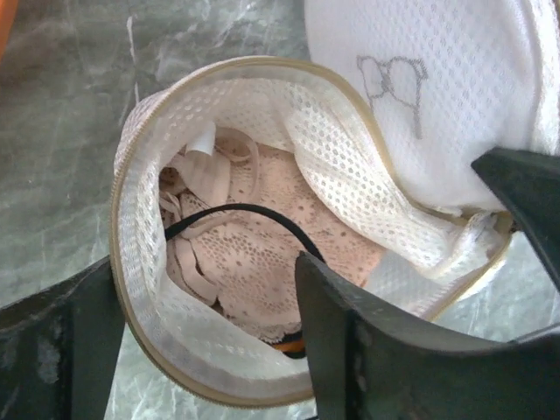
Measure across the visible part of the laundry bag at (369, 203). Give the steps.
True size ~ 13.4 cm
Opposite edges: (284, 58), (435, 315)
Size in the image = sqrt((435 - 284)**2 + (315 - 58)**2) = 298 px
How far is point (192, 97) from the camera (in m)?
0.138
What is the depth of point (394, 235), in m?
0.187
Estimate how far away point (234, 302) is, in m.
0.183
